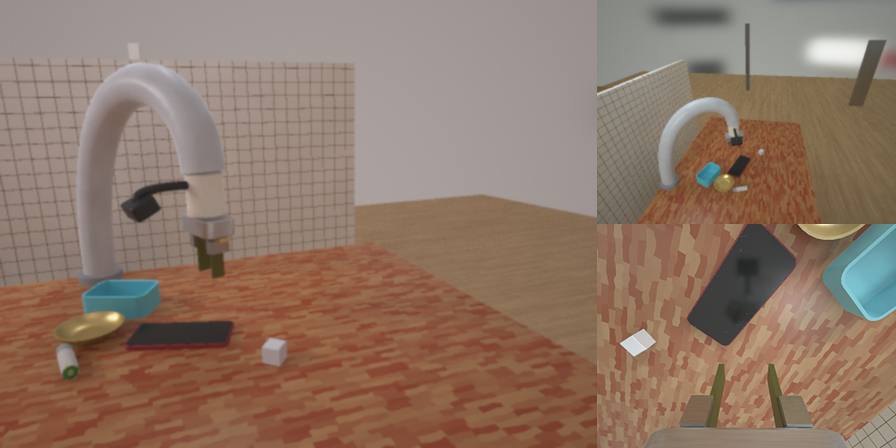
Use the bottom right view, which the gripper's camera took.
The tray is positioned to the gripper's right.
The forward offset of the phone from the gripper's fingertips along the tool axis is 3.1 inches.
The gripper is lined up with the phone once it moves 0.2 inches left and 3.0 inches up.
Relative to the jaws, the side-to-side position of the block is 6.0 inches left.
Looking down the gripper's axis, the fingertips are behind the block by 2.4 inches.
